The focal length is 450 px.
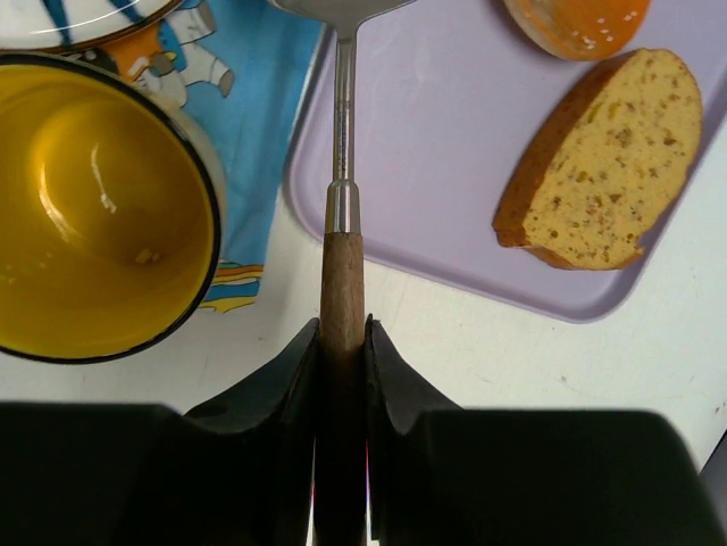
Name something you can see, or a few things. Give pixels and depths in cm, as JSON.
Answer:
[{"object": "spatula", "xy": [342, 286], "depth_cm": 11.8}, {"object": "toast slice", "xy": [607, 160], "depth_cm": 22.3}]

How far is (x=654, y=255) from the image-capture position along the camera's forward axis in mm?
283

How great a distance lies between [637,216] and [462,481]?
0.841 ft

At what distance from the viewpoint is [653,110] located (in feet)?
0.723

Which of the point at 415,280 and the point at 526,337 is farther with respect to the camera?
the point at 526,337

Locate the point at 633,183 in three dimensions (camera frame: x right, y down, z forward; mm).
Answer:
(142, -50, 231)

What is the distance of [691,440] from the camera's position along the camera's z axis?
1.161 ft

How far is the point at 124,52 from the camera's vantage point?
0.178m

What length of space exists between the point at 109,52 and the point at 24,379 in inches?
6.34

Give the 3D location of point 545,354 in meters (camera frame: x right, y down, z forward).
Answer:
(0.119, 0.049, 0.290)

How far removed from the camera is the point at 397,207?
0.232 metres

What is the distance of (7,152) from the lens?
0.546ft

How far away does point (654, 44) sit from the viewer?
9.21 inches

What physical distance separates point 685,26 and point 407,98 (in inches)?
6.25

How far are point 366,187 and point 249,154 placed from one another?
59mm

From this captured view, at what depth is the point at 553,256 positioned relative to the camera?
243 millimetres

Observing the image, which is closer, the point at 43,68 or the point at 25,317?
the point at 43,68

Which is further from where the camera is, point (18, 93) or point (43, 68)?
point (18, 93)
